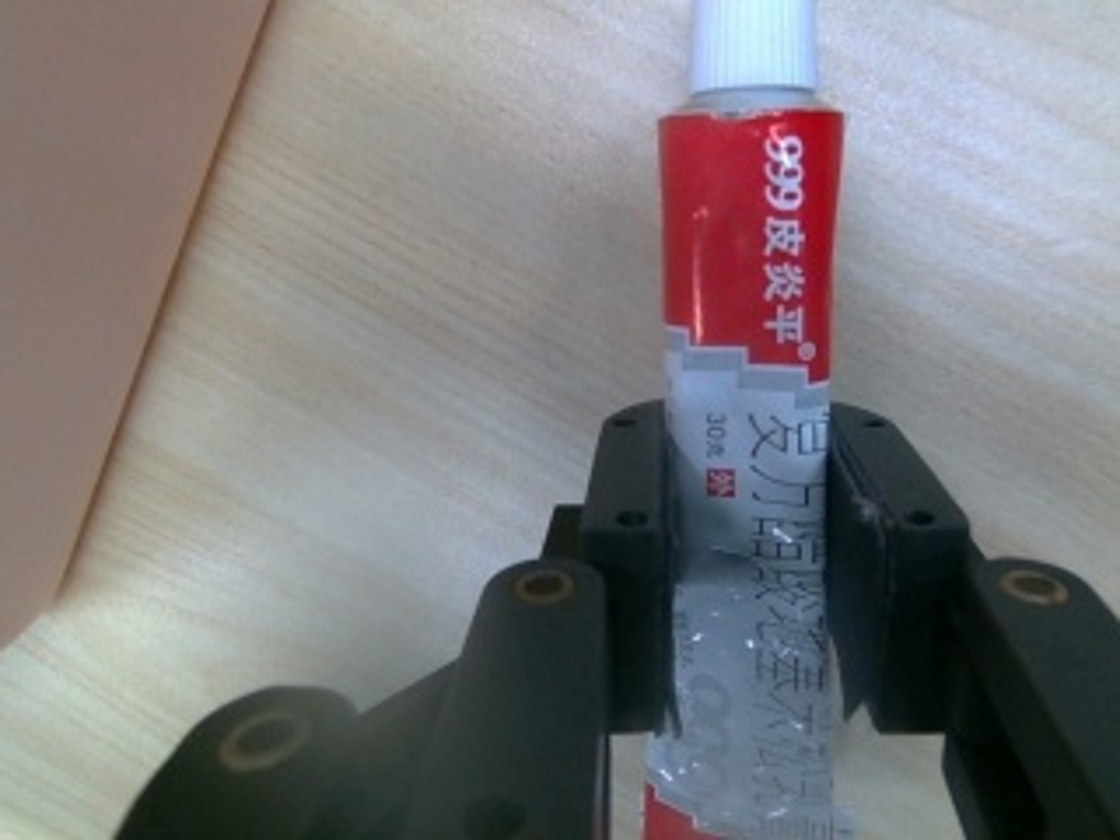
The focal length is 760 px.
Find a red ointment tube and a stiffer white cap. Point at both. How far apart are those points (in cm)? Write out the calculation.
Red ointment tube: pixel (750, 330), depth: about 8.2 cm
Stiffer white cap: pixel (750, 43), depth: about 7.9 cm
Difference across the image: about 3.0 cm
Depth difference = 8.2 - 7.9 = 0.3 cm
Straight-line distance = sqrt(difference across the image^2 + depth difference^2) = sqrt(3.0^2 + 0.3^2) = 3.0 cm
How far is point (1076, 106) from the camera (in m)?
0.10
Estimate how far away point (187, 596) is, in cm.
13.4
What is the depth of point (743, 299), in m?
0.08
